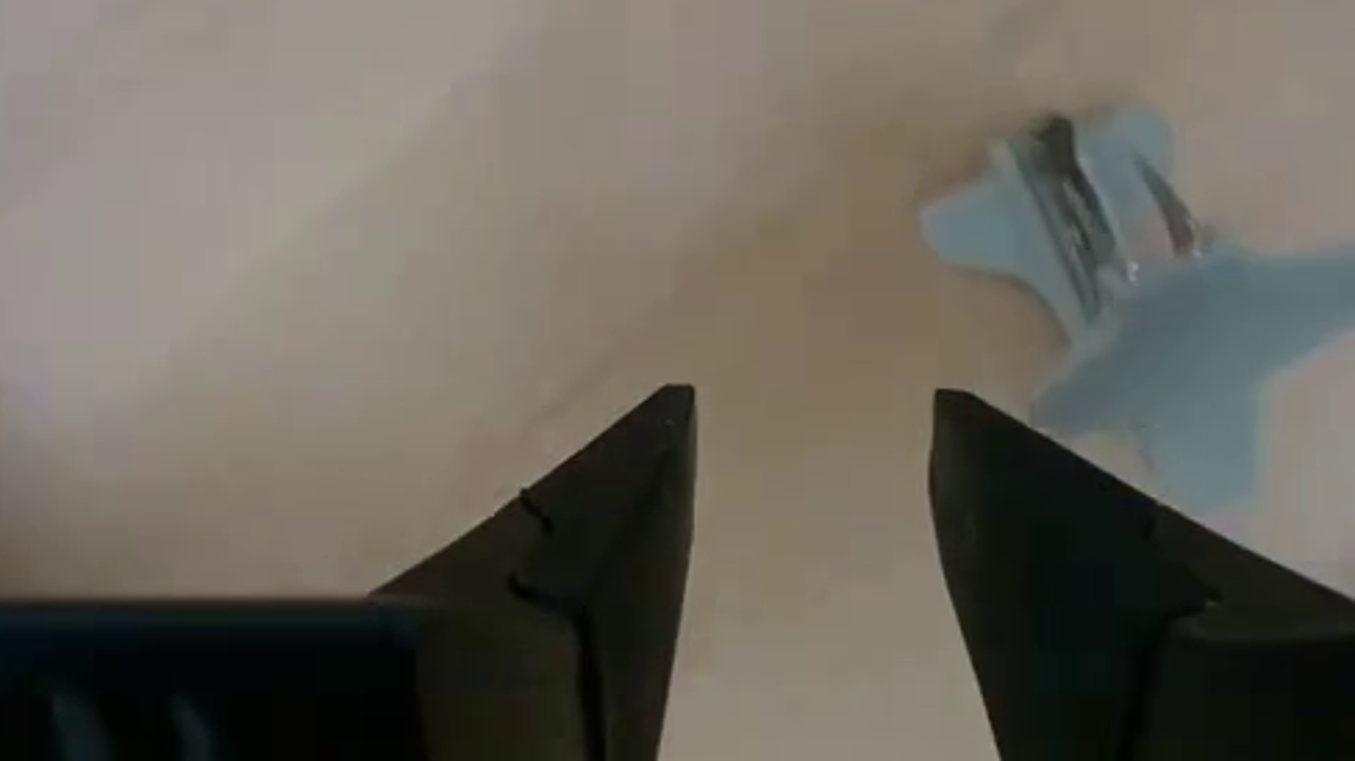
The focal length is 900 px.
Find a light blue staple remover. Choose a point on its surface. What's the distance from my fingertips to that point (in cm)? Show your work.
Where the fingertips would meet: at (807, 427), depth ~ 11.0 cm
Light blue staple remover: at (1162, 290), depth ~ 13.0 cm
Ahead = object depth - fingertip depth = 13.0 - 11.0 = 2.0 cm
Right of the fingertips ~ 5.3 cm
Down from the fingertips ~ -1.6 cm
Straight-line distance = sqrt(ahead**2 + right**2 + down**2) = sqrt(2.0**2 + 5.3**2 + (-1.6)**2) = 5.9 cm
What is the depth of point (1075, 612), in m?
0.07
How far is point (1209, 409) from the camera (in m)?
0.13
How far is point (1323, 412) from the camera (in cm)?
13.2
